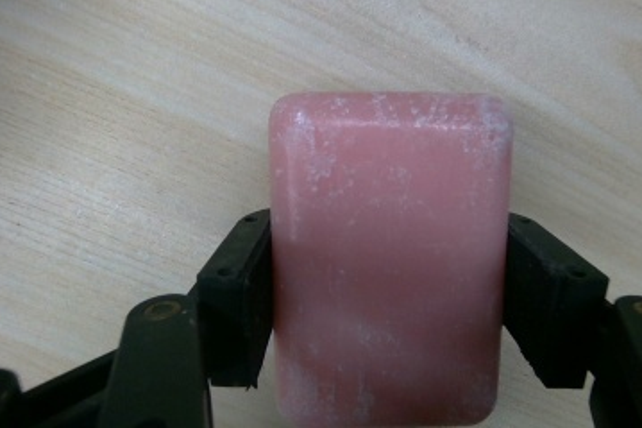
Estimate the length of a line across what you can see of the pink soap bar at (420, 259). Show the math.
Real span ~ 4.5 cm
Opposite edges: (274, 259), (503, 259)
Span in pixels = 503 - 274 = 229 px
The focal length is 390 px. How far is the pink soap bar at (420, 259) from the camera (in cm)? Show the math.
Depth = focal length * real span / span in pixels = 390 * 4.5 / 229 = 7.7 cm
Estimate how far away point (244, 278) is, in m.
0.069
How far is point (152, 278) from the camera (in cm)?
11.4
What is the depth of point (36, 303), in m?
0.115
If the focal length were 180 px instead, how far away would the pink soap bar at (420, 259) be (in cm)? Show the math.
Depth = focal length * real span / span in pixels = 180 * 4.5 / 229 = 3.5 cm
